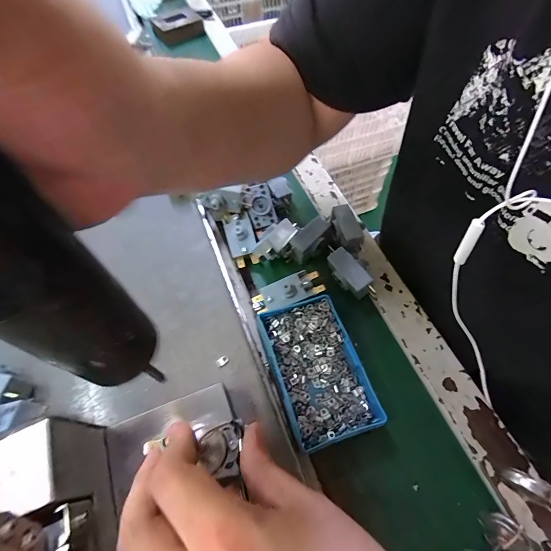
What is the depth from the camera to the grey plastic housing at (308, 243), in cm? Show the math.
Opposite edges: (328, 220), (294, 259)
Physical size across the view ≈ 5.4 cm
Size in pixels = √((328 - 294)² + (259 - 220)²) = 52 px
Focal length ≈ 320 px
Distance from the camera = focal length × physical size / size in pixels = 320 × 5.4 / 52 = 33.2 cm
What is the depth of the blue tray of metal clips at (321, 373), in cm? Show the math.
Opposite edges: (293, 304), (344, 440)
Physical size across the view ≈ 12.3 cm
Size in pixels = √((344 - 293)² + (440 - 304)²) = 145 px
Distance from the camera = focal length × physical size / size in pixels = 320 × 12.3 / 145 = 27.1 cm
